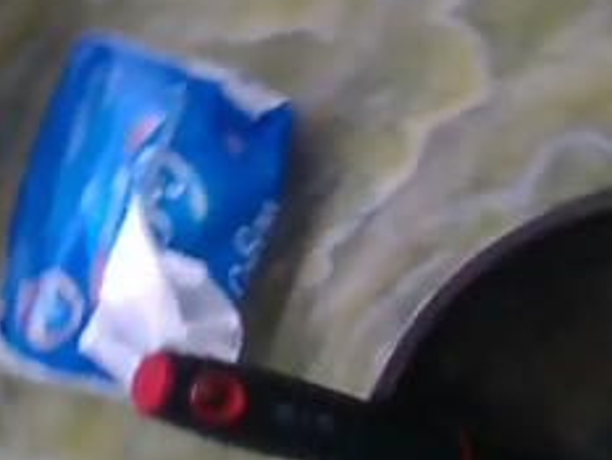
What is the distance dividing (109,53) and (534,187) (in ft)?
0.659

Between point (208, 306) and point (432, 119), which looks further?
point (432, 119)

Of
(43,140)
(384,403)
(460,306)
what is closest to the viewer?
(384,403)

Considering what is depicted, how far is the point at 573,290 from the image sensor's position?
52.6cm

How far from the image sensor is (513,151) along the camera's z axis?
0.544 meters

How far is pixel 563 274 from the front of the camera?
1.718ft

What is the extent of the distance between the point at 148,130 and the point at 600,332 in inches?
8.57

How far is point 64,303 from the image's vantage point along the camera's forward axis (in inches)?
20.05

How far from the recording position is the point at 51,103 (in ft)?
1.674

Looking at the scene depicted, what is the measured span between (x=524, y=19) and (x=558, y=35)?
17 mm

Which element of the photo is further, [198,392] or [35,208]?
[35,208]

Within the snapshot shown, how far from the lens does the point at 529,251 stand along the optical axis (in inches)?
17.80

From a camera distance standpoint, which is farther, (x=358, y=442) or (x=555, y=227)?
(x=555, y=227)

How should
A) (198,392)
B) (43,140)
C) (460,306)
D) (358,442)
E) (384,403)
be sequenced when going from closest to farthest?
(198,392) → (358,442) → (384,403) → (460,306) → (43,140)

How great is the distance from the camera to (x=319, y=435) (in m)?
0.378

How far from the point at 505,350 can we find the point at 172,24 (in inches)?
8.32

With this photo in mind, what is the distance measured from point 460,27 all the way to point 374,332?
146mm

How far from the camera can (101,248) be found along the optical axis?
19.80 inches

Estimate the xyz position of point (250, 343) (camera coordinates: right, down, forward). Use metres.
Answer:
(-0.025, 0.052, 0.547)

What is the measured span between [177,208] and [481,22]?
0.166 metres

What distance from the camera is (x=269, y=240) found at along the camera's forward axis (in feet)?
1.788

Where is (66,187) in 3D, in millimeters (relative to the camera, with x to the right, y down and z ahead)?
(-102, -18, 510)

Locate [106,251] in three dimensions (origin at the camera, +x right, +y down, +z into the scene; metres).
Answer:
(-0.084, 0.009, 0.501)
